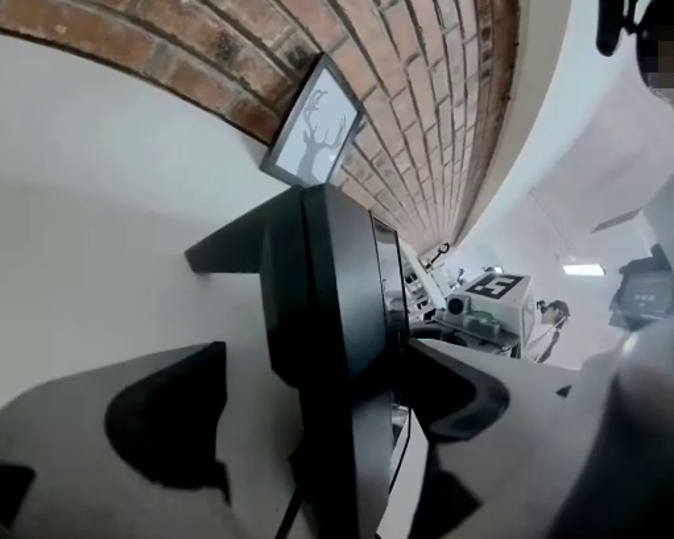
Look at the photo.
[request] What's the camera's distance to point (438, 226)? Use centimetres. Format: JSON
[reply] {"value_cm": 170.1}
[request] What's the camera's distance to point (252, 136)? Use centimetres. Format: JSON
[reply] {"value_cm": 27.2}
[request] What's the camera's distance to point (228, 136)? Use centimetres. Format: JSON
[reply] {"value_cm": 21.9}
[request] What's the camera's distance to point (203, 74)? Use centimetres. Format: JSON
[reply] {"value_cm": 14.8}
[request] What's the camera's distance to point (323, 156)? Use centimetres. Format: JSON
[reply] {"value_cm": 30.9}
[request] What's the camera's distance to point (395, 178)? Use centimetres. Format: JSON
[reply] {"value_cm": 63.0}
